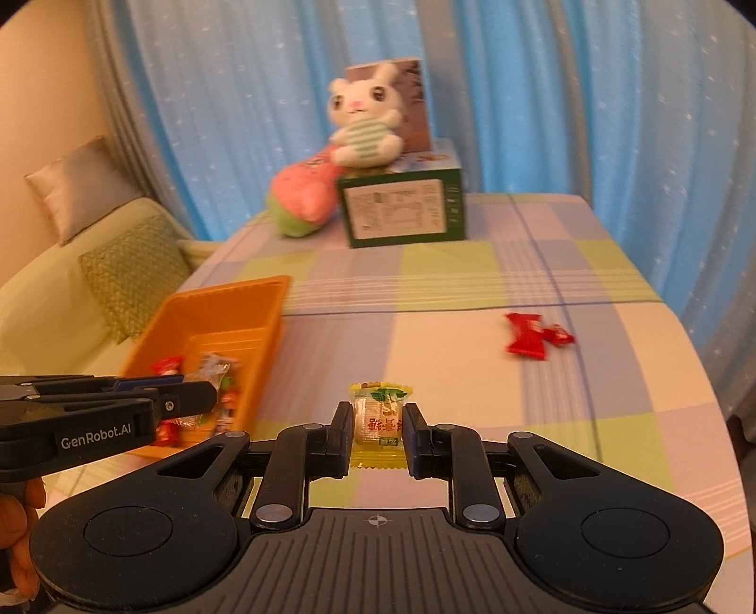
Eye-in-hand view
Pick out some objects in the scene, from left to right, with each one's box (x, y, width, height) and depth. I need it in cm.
green cushion: [79, 215, 111, 128]; 103.9 cm
orange plastic tray: [121, 276, 170, 182]; 47.7 cm
clear plastic snack packet: [180, 353, 57, 76]; 39.1 cm
pink strawberry plush: [266, 145, 78, 92]; 60.9 cm
white plush toy: [329, 62, 75, 106]; 48.8 cm
green cardboard box: [337, 139, 129, 108]; 53.0 cm
brown box: [345, 58, 87, 95]; 57.6 cm
red candy: [506, 313, 69, 47]; 36.3 cm

